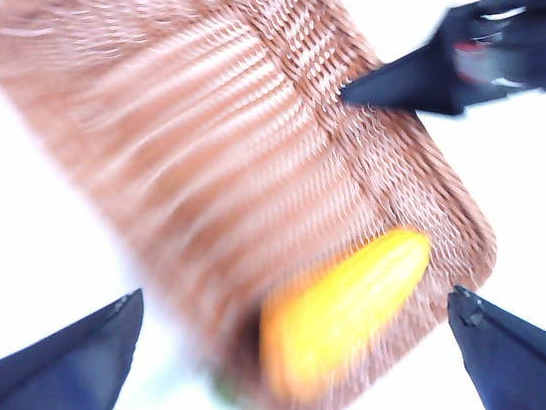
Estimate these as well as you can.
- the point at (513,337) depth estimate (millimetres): 87
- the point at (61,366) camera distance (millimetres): 83
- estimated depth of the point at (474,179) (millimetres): 429
